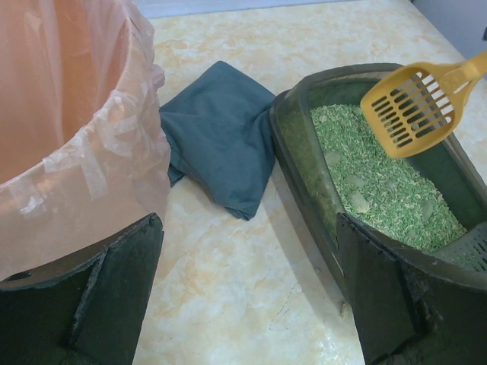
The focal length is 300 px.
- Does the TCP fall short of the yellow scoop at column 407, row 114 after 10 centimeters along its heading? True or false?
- True.
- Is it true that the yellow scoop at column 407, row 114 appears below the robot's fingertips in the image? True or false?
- False.
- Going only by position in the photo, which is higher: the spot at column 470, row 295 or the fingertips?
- The fingertips.
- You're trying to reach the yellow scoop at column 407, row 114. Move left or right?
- Right.
